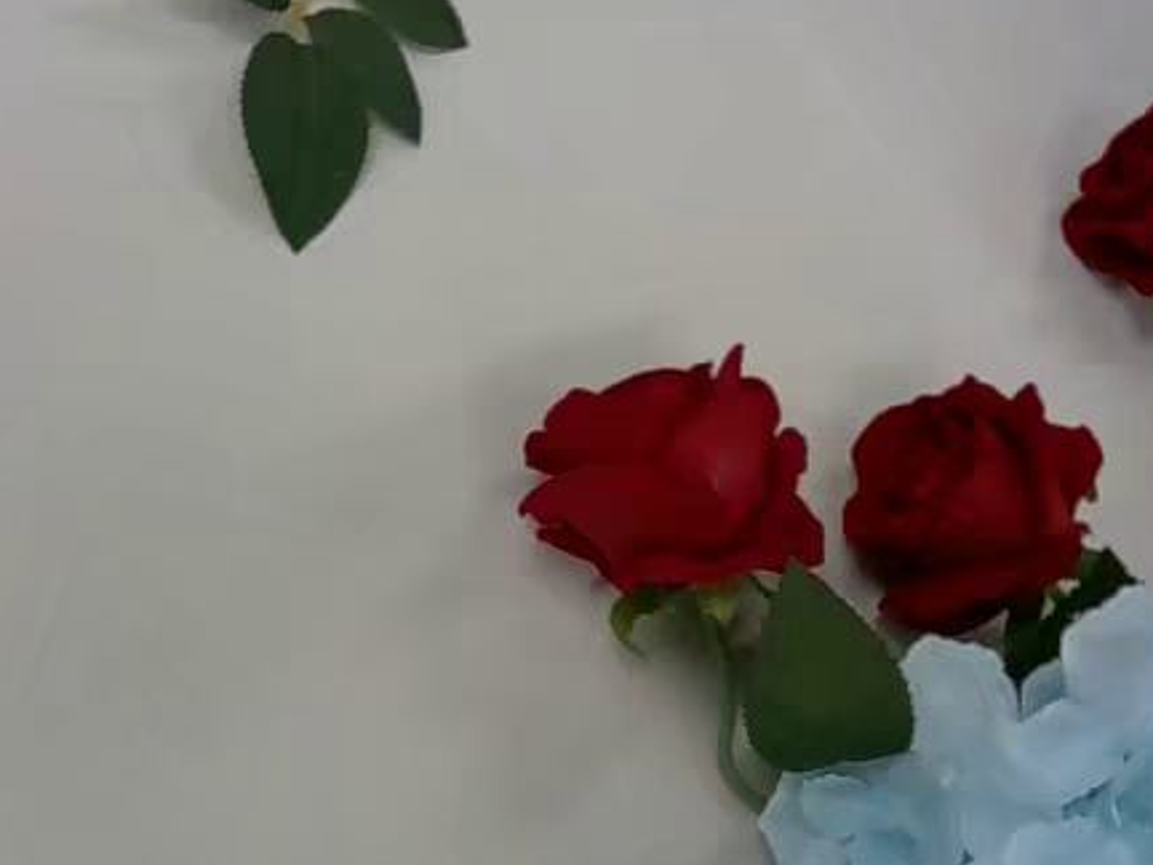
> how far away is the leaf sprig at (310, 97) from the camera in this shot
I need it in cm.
The leaf sprig at (310, 97) sits about 35.2 cm away.
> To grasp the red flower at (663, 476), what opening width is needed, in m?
I'd put it at 0.061 m.
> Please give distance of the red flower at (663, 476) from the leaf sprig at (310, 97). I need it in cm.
About 18.8 cm apart.
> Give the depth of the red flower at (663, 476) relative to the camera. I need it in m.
The camera is 0.281 m from the red flower at (663, 476).
